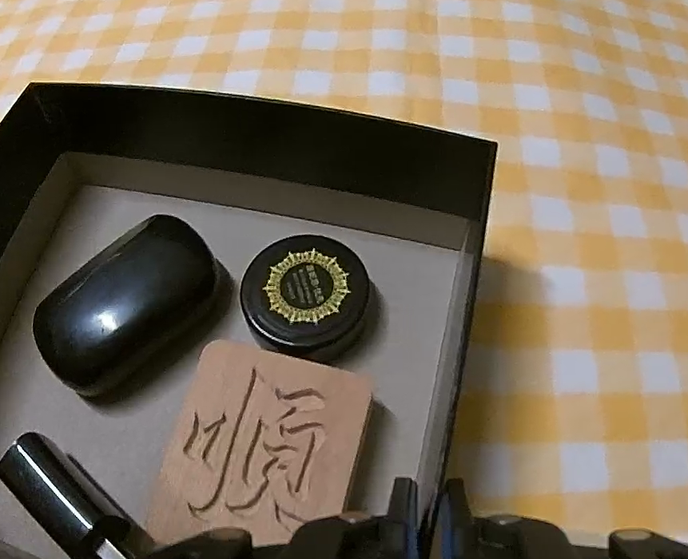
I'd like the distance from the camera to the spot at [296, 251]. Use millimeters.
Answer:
228
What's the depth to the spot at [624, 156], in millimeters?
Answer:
281
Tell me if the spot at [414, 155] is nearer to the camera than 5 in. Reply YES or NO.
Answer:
NO
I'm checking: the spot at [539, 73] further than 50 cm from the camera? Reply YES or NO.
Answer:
NO
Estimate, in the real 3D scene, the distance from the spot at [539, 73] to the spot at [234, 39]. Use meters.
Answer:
0.175
